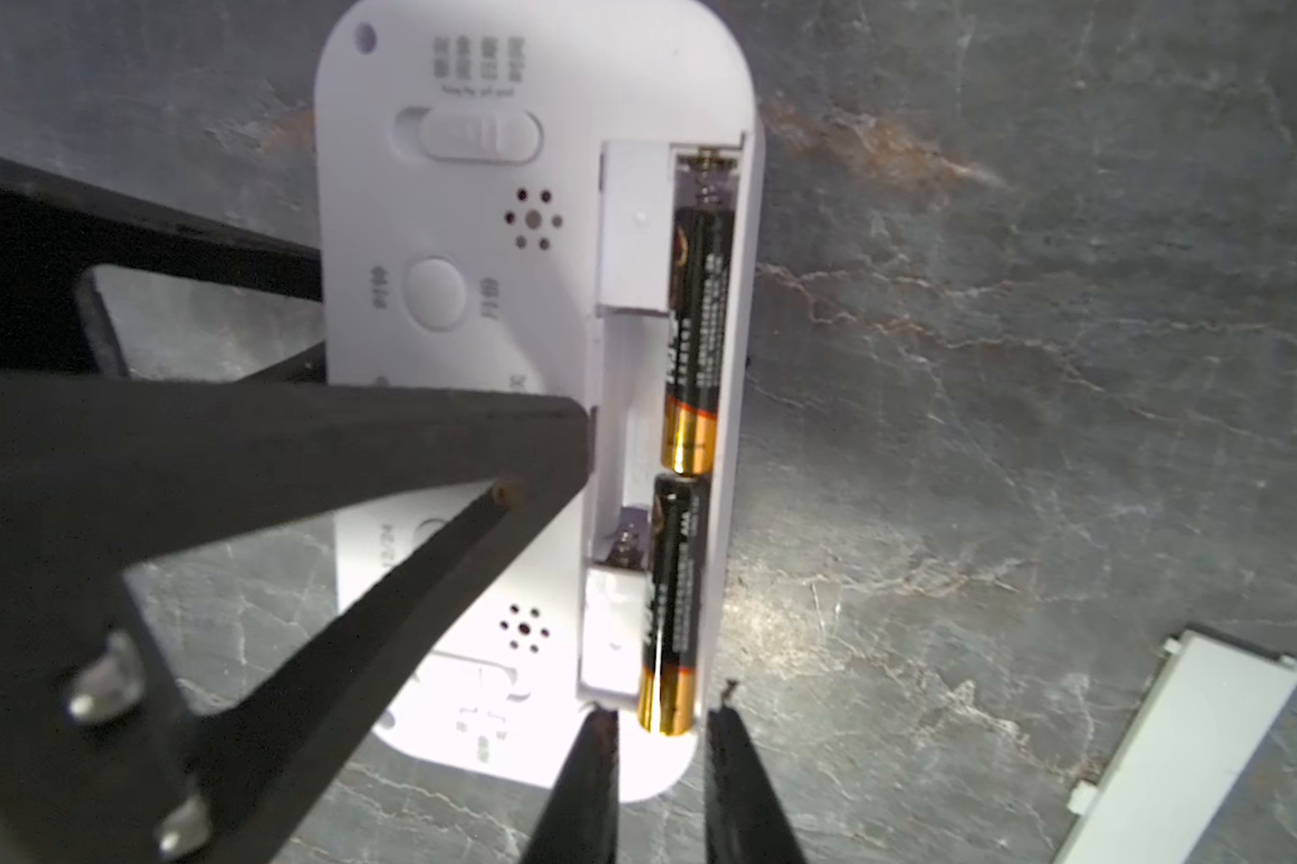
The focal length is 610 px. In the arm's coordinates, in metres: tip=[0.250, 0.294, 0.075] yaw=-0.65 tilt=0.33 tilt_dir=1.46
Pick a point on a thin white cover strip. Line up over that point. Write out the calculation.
Thin white cover strip: pixel (1146, 795)
Where the gripper would land: (702, 565)
Offset right in the image: about 0.108 m
Offset up in the image: about -0.046 m
Image right, in the arm's axes = (cos(yaw), sin(yaw)) = (cos(-0.65), sin(-0.65)) = (0.796, -0.605)
Image up, in the arm's axes = (-sin(yaw), cos(yaw)) = (0.605, 0.796)
Move = offset right * image right + offset up * image up = 0.108 * (0.796, -0.605) + (-0.046) * (0.605, 0.796) = (0.058, -0.102) m
New position = tip + move = (0.250, 0.294) + (0.058, -0.102) = (0.308, 0.192) m
Length of the move = sqrt(0.058^2 + (-0.102)^2) = 0.117 m
Lined up to begin with (within 0.02 m)? 0.117 >= 0.02, so no
